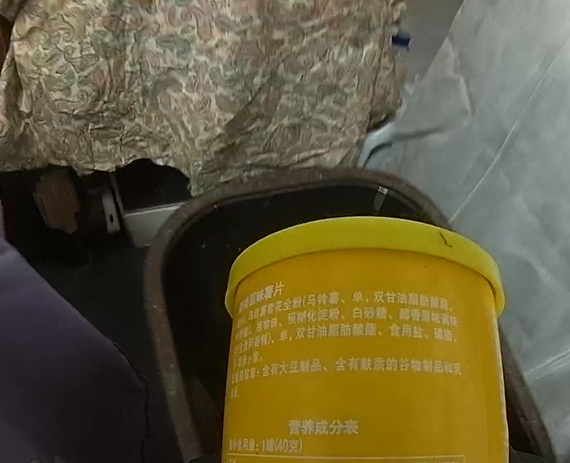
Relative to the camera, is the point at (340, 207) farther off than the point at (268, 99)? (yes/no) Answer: no
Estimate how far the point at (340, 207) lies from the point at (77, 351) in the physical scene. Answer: 216 millimeters
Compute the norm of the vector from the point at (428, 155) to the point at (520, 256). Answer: 152 millimeters
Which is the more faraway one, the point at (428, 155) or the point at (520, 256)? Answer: the point at (428, 155)
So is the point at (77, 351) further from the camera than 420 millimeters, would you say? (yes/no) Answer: no
